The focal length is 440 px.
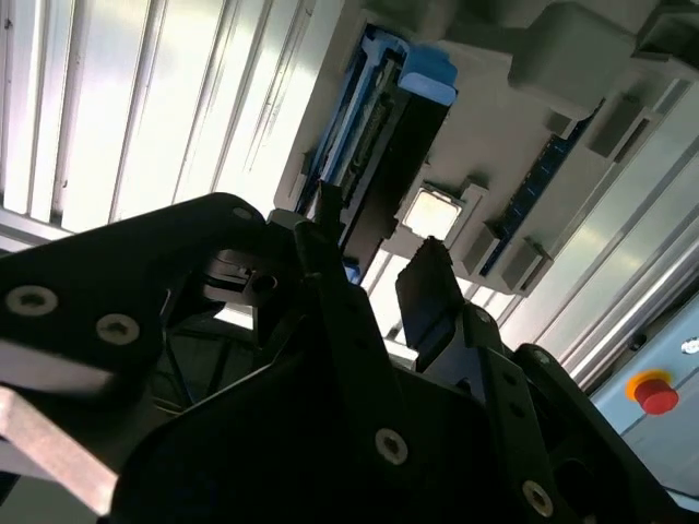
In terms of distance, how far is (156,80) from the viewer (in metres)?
0.274

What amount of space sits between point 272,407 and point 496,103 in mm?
262

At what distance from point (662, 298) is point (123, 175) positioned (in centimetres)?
44.1

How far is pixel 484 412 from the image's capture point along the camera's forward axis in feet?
0.278

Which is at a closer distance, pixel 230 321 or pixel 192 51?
pixel 192 51

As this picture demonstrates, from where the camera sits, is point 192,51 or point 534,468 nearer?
point 534,468

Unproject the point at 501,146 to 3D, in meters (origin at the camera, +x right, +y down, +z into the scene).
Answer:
(0.103, -0.076, 0.289)

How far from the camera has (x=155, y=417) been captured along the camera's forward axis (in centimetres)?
6.5

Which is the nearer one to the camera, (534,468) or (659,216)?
(534,468)

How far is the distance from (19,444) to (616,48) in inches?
6.98

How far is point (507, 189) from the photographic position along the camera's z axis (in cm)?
30.4

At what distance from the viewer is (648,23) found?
25.2 centimetres

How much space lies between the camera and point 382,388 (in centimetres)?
7.3

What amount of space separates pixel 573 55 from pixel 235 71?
0.205 meters

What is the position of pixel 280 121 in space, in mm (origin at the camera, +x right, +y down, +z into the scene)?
(-45, -92, 288)

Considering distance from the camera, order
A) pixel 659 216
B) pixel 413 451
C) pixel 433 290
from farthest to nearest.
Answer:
pixel 659 216
pixel 433 290
pixel 413 451

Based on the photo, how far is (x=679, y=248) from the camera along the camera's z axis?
343 millimetres

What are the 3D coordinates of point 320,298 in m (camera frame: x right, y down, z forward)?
(-0.005, 0.008, 0.088)

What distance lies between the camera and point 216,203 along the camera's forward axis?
105mm

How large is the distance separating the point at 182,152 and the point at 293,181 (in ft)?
0.258

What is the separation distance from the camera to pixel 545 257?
1.026ft

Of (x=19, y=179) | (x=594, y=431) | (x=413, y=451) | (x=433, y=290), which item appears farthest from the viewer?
(x=19, y=179)

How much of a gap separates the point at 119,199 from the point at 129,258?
271 millimetres
